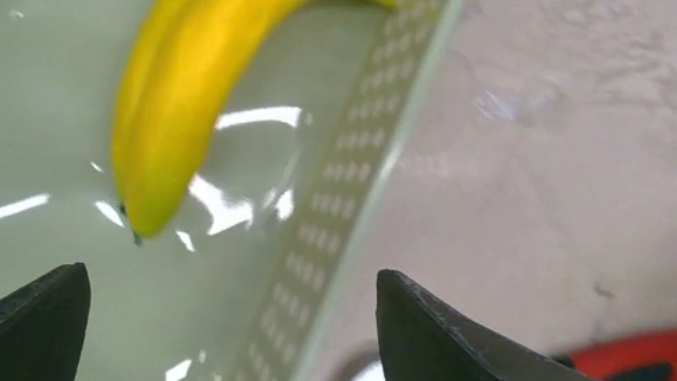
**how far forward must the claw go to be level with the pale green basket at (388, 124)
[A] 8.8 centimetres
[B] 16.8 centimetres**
[A]

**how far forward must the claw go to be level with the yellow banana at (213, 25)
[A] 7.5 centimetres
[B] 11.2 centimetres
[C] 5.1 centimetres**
[B]

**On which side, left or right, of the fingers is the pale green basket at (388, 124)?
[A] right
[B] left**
[A]

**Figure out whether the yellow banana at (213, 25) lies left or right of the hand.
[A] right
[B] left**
[B]

